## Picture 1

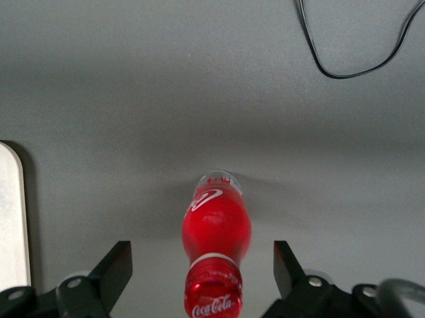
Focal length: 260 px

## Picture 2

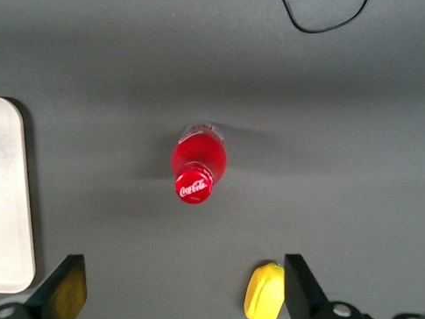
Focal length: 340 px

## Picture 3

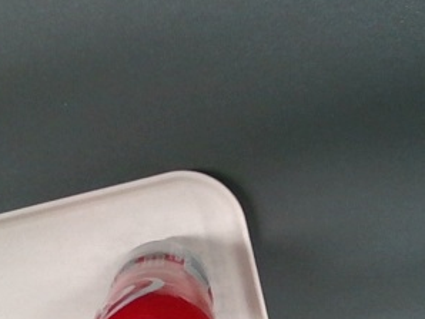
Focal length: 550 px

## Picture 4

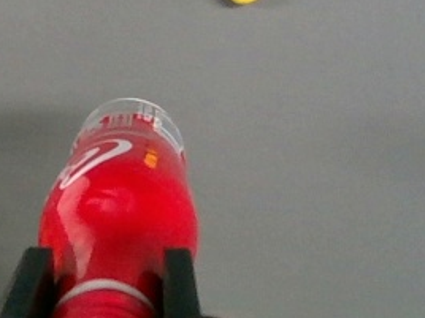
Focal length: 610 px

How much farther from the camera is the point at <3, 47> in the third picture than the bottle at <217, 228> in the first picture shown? 14.6 centimeters
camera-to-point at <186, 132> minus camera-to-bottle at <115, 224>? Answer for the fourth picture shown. 41.6 centimeters
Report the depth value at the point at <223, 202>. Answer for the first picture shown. 17.5 centimeters
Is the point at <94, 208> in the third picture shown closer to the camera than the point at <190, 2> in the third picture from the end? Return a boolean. true
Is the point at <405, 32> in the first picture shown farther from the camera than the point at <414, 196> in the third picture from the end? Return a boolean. false
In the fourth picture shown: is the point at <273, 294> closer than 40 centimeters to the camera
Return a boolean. false
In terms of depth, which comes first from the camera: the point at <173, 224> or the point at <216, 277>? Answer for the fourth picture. the point at <173, 224>
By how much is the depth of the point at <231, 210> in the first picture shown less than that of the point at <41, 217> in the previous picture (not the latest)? 13.3 centimeters
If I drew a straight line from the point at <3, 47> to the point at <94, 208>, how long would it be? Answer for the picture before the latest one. 10.2 centimeters
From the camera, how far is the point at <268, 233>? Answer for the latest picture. 62.5 centimeters
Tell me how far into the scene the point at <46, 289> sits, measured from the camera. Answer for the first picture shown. 31.4 centimeters
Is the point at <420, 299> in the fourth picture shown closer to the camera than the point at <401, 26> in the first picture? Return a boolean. false
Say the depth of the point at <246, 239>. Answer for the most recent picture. 62.6 centimeters
